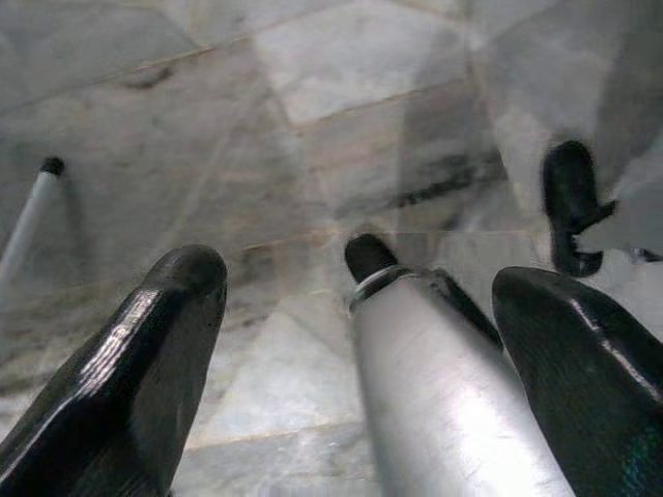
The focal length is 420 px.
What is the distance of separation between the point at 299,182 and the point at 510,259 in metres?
0.34

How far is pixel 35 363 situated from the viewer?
2.362ft

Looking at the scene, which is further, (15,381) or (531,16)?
(15,381)

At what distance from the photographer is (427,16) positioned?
1.966 ft

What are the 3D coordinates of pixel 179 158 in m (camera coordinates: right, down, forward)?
(-0.241, -0.141, 0.654)

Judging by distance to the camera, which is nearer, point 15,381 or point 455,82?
point 455,82

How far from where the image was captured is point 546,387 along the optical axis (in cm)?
8.0

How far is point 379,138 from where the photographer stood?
0.62 metres

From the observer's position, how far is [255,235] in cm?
65.6

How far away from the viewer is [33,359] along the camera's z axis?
71.9cm

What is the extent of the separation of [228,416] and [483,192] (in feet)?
1.78

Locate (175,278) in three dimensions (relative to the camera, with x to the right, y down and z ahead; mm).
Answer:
(-29, 6, 78)

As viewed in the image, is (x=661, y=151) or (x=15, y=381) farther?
(x=15, y=381)

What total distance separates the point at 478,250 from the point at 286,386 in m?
0.37

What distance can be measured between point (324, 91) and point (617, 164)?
0.44 meters

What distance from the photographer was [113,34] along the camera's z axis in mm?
646

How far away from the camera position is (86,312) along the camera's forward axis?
69.7cm

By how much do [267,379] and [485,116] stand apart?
0.53 meters

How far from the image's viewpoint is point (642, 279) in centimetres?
61.9

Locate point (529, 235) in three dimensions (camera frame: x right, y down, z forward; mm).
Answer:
(294, -19, 623)

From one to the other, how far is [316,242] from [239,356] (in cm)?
22.5
